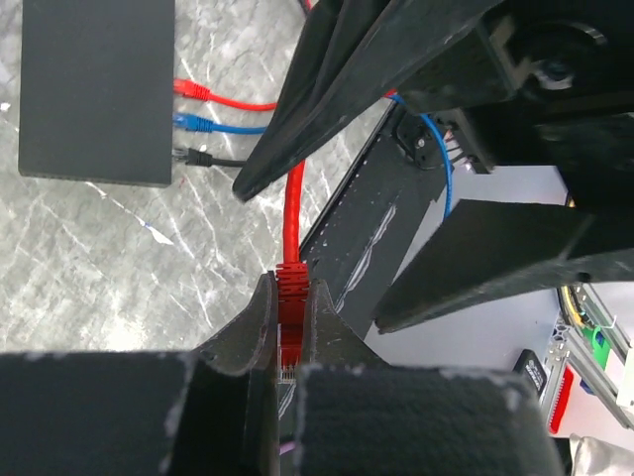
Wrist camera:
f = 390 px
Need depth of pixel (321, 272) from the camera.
I'd estimate 16.4 in.

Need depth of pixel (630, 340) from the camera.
I'd estimate 32.4 in.

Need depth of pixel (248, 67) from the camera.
I'd estimate 14.8 in.

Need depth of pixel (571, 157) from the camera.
I'd estimate 5.1 in.

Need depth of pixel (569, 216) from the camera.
I'd estimate 5.5 in.

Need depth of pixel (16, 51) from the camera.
I'd estimate 10.9 in.

